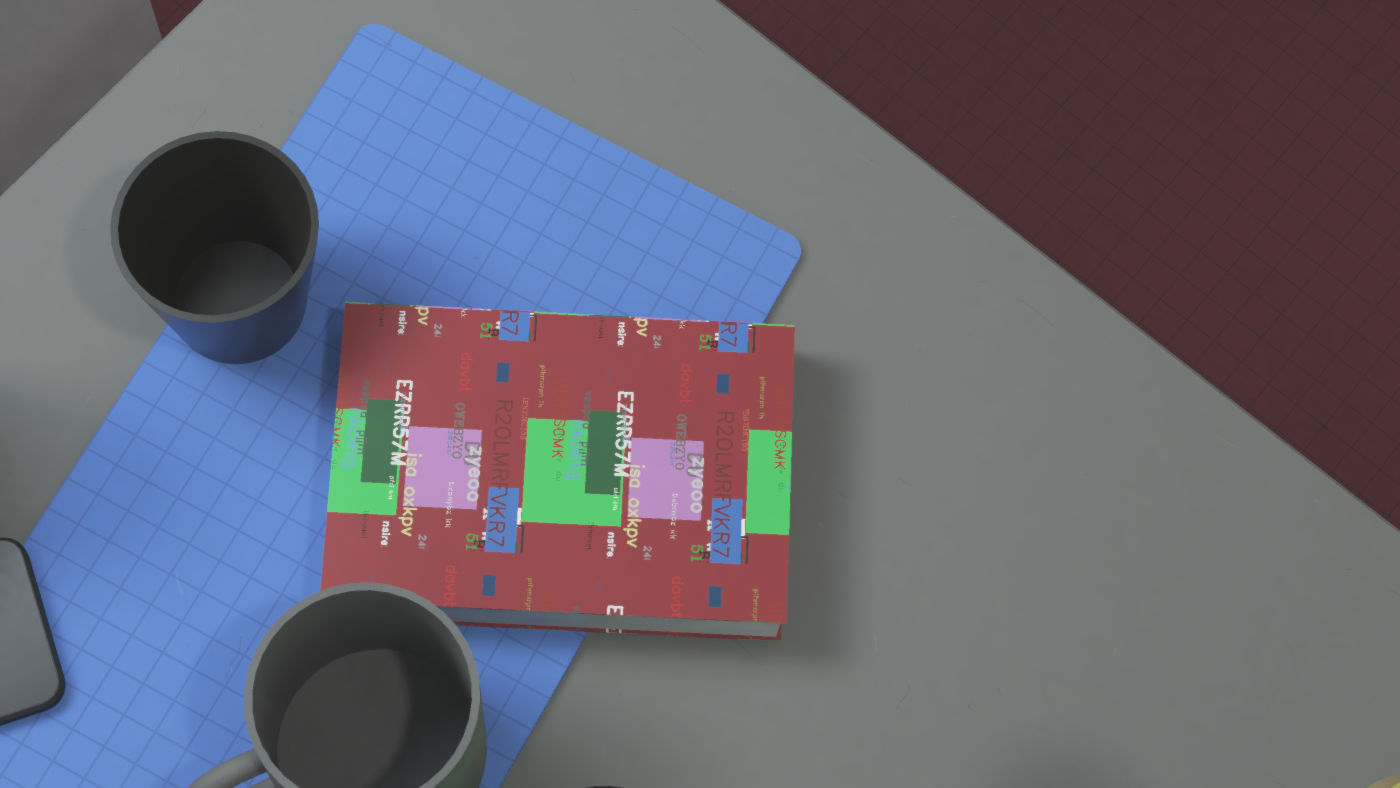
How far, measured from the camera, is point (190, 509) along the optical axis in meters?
1.099

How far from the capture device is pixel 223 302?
3.690 feet

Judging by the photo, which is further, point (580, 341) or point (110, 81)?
point (110, 81)

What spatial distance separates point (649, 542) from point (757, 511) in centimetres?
4.5

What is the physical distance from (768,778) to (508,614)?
0.123 metres

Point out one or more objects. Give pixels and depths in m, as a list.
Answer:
- book (565, 468): 1.081 m

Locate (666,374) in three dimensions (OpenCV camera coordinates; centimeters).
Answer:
(-1.4, -0.8, 109.6)

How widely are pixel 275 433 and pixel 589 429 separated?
5.25 inches

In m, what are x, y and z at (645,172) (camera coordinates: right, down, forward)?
(-0.024, -0.096, 1.158)

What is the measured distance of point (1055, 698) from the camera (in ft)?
3.588

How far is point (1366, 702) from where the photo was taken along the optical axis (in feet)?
3.607

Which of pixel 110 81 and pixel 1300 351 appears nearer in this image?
pixel 110 81

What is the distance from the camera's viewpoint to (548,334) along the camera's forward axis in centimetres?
109.9

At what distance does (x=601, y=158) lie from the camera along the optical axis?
3.803ft

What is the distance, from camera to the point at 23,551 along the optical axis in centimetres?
108.2

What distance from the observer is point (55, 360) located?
1.120 metres

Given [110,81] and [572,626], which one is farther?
[110,81]

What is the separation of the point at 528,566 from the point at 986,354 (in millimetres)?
221
